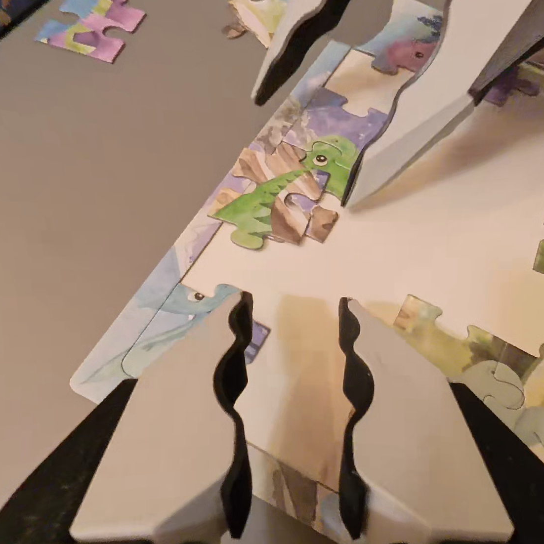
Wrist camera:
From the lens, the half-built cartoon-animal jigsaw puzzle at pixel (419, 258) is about 19 cm away.
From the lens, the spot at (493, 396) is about 16 cm away.
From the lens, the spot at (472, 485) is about 6 cm away.
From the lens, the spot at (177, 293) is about 18 cm away.
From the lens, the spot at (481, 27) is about 15 cm away.
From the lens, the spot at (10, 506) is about 6 cm away.
